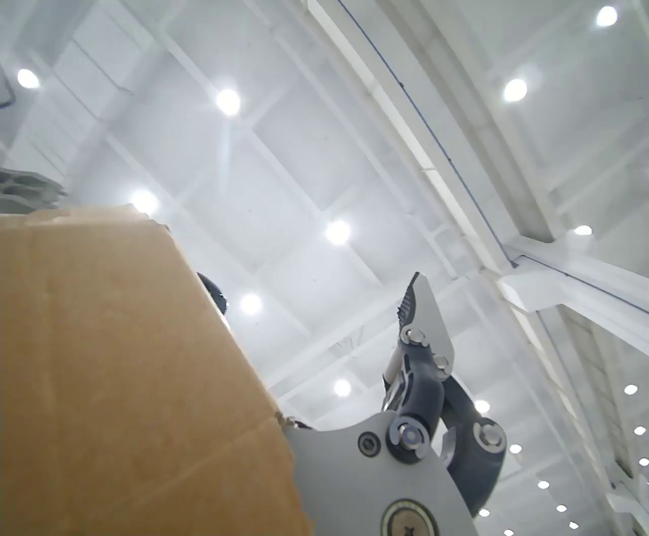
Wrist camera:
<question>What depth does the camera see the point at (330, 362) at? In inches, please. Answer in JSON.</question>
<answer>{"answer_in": 294.8}</answer>
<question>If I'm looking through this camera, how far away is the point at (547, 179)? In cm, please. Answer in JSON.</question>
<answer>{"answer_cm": 492.0}</answer>
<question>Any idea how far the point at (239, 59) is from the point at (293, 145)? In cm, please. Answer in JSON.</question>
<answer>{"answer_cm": 230.7}</answer>
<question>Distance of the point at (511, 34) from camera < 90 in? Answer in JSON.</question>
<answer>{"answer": false}</answer>
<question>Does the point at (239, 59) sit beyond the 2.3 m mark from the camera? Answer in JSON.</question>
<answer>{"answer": true}</answer>
